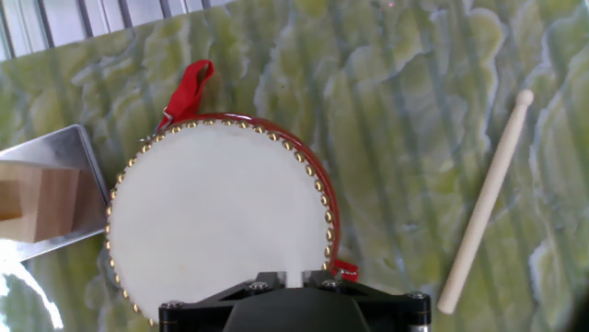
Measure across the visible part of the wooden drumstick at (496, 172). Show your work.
Actual size ~ 22.7 cm
Opposite edges: (444, 313), (528, 89)
Size in the image = sqrt((528 - 444)**2 + (313 - 89)**2) = 239 px
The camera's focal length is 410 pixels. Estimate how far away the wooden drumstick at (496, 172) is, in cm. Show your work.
Depth = focal length * actual size / size in the image = 410 * 22.7 / 239 = 38.9 cm
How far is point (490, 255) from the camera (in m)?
0.410
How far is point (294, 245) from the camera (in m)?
0.298
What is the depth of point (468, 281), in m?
0.410
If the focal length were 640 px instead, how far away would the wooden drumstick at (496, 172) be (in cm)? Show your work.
Depth = focal length * actual size / size in the image = 640 * 22.7 / 239 = 60.8 cm
